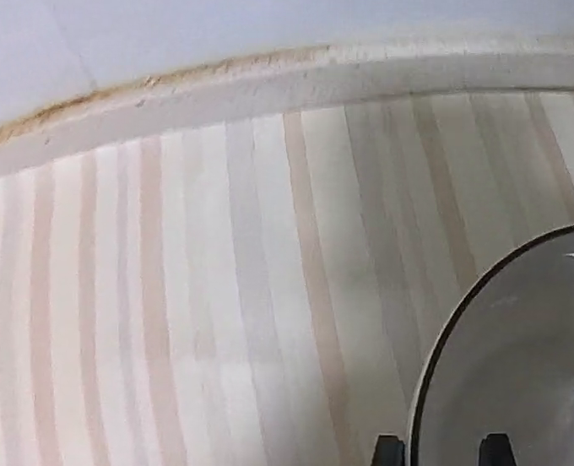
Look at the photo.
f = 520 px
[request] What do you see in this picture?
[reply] I see a surface with pale pink, grey and cream stripes, a light-coloured border with brownish marks along the top, part of a round, dark-rimmed object at the lower right, and two dark tips at the bottom edge that are probably my gripper.
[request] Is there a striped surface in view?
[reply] Yes, a surface with pale stripes fills much of the view.
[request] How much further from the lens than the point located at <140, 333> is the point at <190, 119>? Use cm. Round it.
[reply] 4
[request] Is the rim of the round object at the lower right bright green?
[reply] No, its rim is dark.
